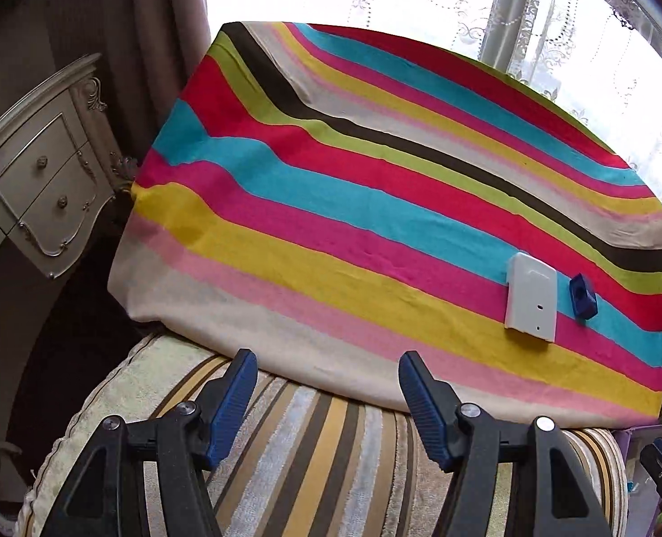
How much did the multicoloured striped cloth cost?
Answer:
I can't tell from the photo.
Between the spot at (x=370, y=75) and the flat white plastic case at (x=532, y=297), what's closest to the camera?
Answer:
flat white plastic case at (x=532, y=297)
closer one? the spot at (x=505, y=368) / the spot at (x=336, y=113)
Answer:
spot at (x=505, y=368)
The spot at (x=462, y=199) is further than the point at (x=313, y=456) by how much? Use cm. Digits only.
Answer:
19.3
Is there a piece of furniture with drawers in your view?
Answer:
Yes, there is.
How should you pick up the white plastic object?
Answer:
Grip it gently by its opposite side edges and lift it straight off the cloth.
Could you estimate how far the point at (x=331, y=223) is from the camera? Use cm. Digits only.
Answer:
25.6
